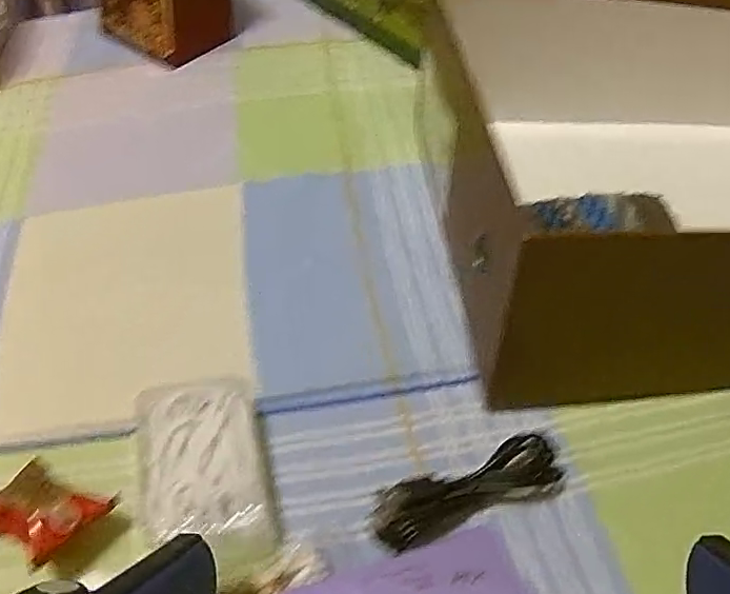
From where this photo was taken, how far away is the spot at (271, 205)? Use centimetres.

48.7

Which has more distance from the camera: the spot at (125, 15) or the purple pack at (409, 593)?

spot at (125, 15)

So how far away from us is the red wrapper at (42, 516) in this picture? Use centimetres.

31.1

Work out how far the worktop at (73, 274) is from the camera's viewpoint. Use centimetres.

44.5

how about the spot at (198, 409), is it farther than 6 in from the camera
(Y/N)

Y

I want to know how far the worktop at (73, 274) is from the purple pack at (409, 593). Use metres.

0.277

